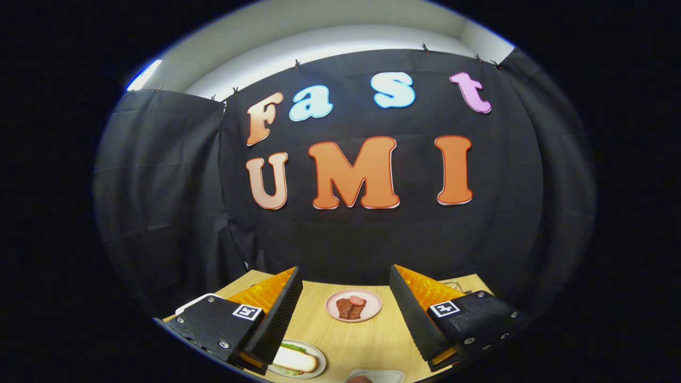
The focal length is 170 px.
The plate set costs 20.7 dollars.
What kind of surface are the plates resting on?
They are on a light wood-coloured table.
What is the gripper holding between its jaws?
Nothing, the jaws are open
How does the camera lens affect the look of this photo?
It is a wide fisheye view, with curved distortion and black around the edges.
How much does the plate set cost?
20.7 dollars
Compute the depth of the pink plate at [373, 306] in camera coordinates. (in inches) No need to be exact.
20 inches.
